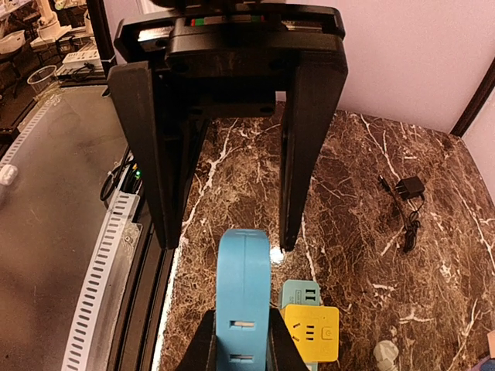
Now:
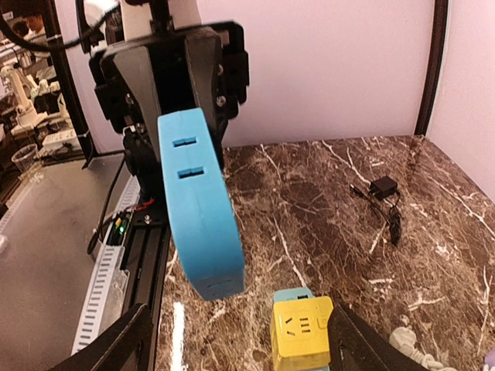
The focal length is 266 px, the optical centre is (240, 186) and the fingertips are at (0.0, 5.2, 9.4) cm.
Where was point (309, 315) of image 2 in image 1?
[316, 324]
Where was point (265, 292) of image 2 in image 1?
[275, 273]
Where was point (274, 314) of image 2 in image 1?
[285, 316]
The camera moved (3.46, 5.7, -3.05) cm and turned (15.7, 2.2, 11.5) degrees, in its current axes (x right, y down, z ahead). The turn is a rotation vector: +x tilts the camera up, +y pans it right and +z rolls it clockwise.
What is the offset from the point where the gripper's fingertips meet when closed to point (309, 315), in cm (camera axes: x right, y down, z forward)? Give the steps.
Same point in image 1: (316, 324)
Lens distortion: noticeable, but triangulation still works here
Corrected for the turn = (316, 324) rotated by (-15.7, -2.2, -11.5) degrees = (358, 409)
Shift in y = 409 - 315 = 94 px
Pixels from centre = 409 - 186 = 223 px
Depth = (focal length × move down - pixels from centre × move ahead) / shift = (266 × 5.7 - 223 × (-3.05)) / 94 = (1516.2 - (-680.15)) / 94 = 2196.35 / 94 = 23.4 cm
Right of the camera ≈ 6.9 cm
Down from the camera ≈ 12.7 cm
From the fingertips = (right, down, depth) - fingertips = (6.9, 12.7, 23.4) - (0.0, 5.2, 9.4) = (6.9, 7.5, 14.0) cm
Would the fingertips close on that exact spot? no
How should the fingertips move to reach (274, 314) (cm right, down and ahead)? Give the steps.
Same point in image 1: (285, 316)
Lens distortion: noticeable, but triangulation still works here
Corrected for the turn = (285, 316) rotated by (-15.7, -2.2, -11.5) degrees = (320, 407)
Shift in y = 407 - 314 = 93 px
Pixels from centre = 407 - 186 = 221 px
Depth = (focal length × move down - pixels from centre × move ahead) / shift = (266 × 5.7 - 221 × (-3.05)) / 93 = (1516.2 - (-674.05)) / 93 = 2190.25 / 93 = 23.6 cm
Right of the camera ≈ 3.4 cm
Down from the camera ≈ 12.5 cm
From the fingertips = (right, down, depth) - fingertips = (3.4, 12.5, 23.6) - (0.0, 5.2, 9.4) = (3.4, 7.3, 14.2) cm
Would the fingertips close on that exact spot? no
